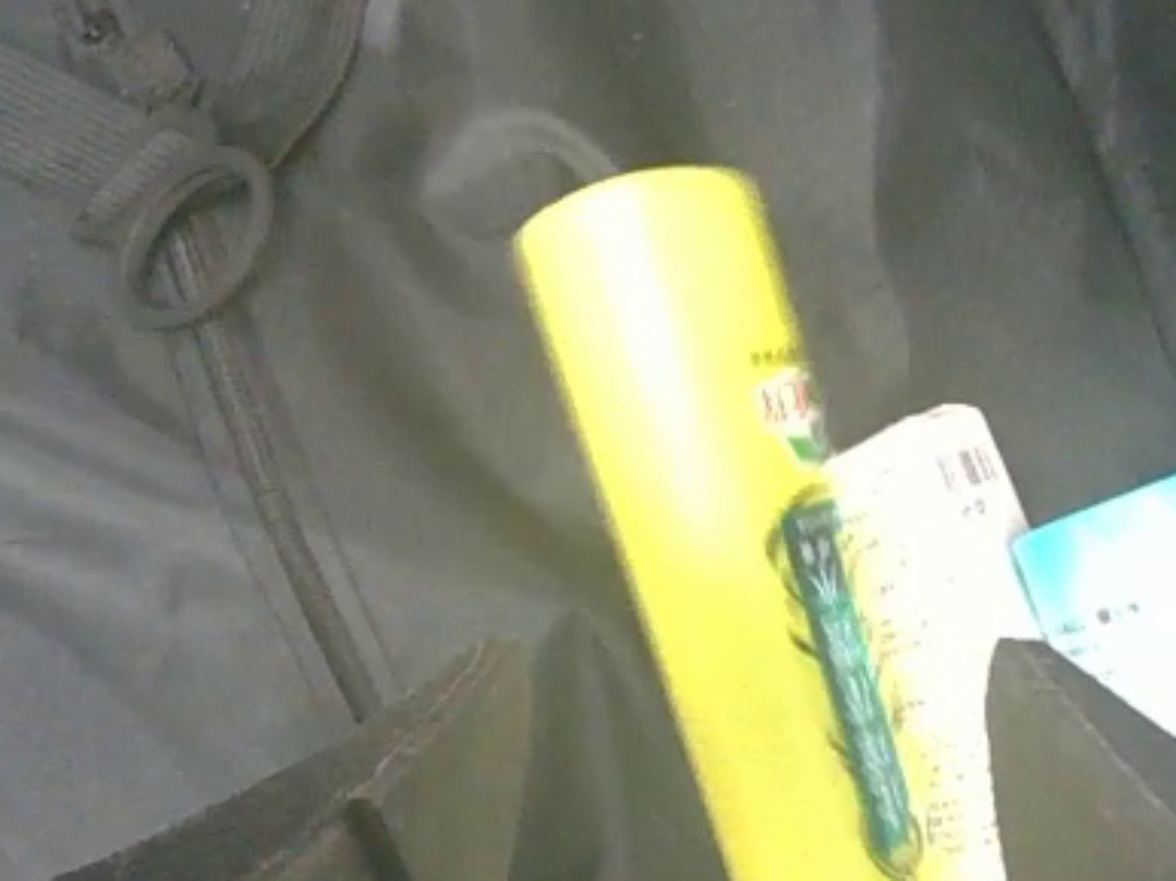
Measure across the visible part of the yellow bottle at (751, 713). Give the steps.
Real size ≈ 3.3 cm
Edge pixels: (685, 736), (872, 673)
Size in the image = √((872 - 685)² + (736 - 673)²) = 197 px
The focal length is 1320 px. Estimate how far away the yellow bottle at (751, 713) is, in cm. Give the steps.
Distance from the camera = focal length × real size / size in the image = 1320 × 3.3 / 197 = 22.1 cm
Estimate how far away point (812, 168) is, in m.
0.268
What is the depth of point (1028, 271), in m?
0.261
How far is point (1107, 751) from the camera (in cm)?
10.4
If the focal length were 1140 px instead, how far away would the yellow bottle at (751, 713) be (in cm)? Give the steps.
Distance from the camera = focal length × real size / size in the image = 1140 × 3.3 / 197 = 19.1 cm
